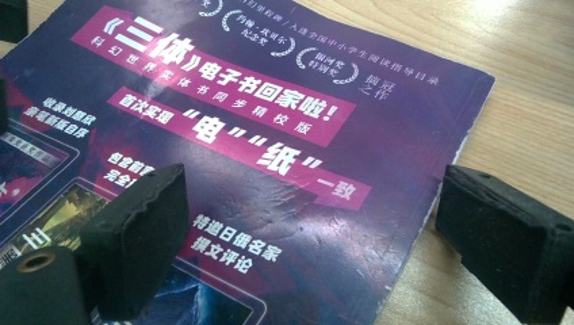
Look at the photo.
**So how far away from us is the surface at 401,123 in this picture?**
I'd say 4.4 in.

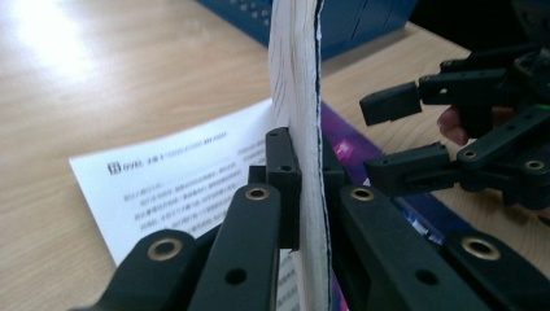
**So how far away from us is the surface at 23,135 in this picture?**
I'd say 7.1 in.

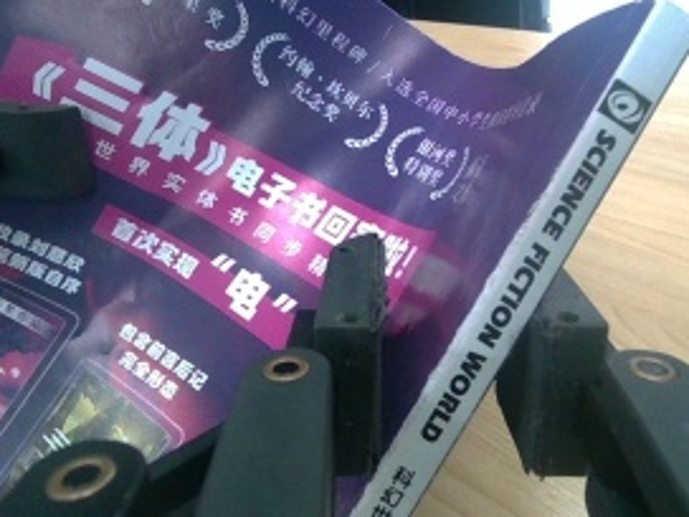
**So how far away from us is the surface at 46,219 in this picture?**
I'd say 6.3 in.

